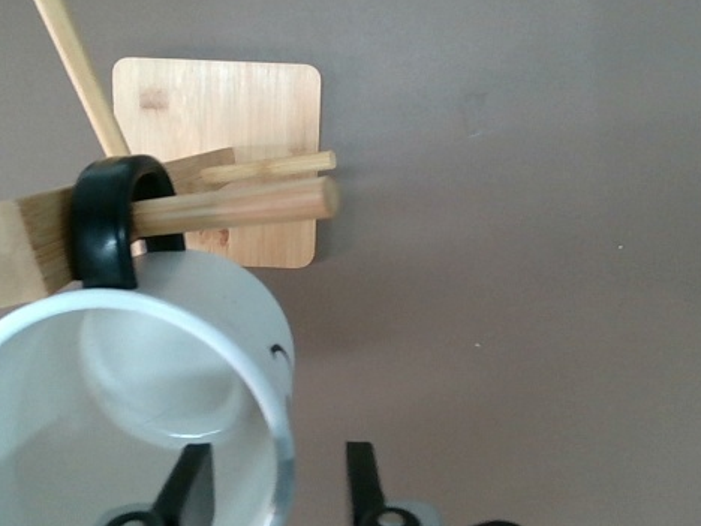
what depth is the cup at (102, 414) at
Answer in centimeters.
20.9
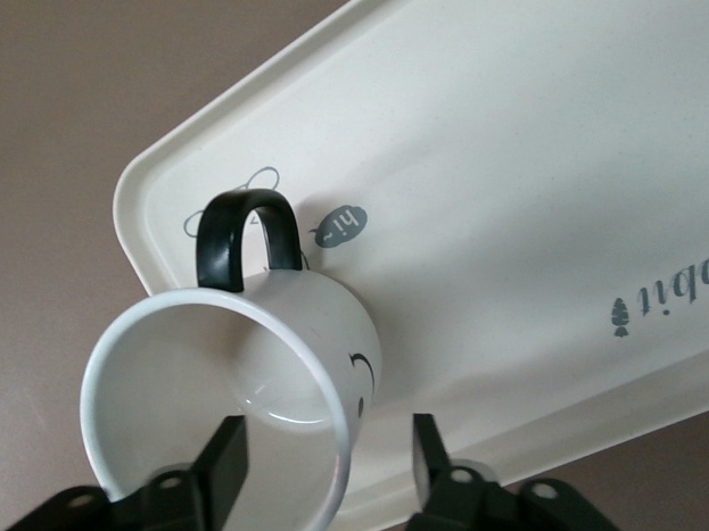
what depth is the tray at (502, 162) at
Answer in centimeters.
19.0
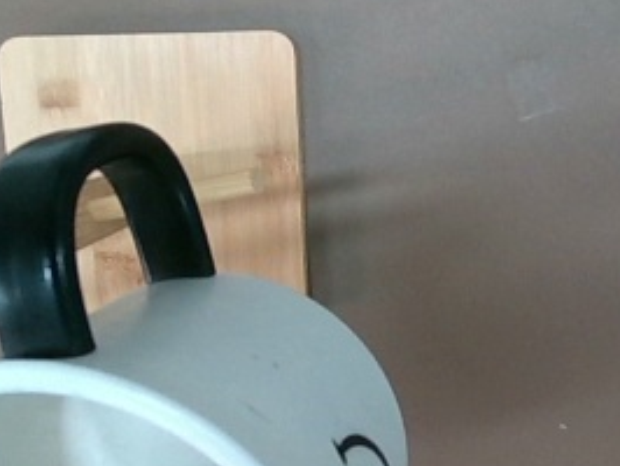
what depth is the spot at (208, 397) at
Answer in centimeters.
14.0
